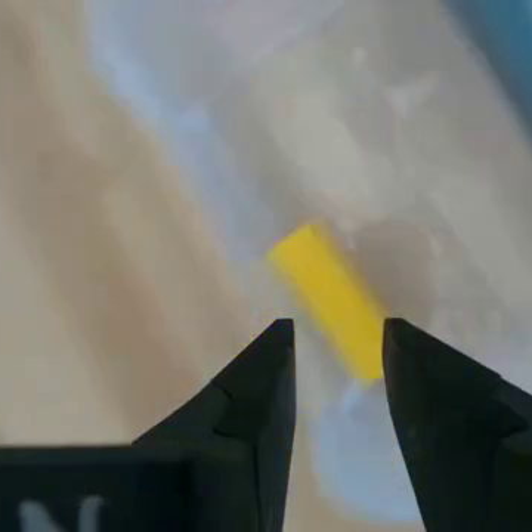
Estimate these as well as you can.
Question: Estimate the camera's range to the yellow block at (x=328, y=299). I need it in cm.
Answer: 20.4 centimetres

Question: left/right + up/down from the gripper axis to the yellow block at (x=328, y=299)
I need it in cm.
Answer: 0.2 centimetres to the right; 3.0 centimetres down

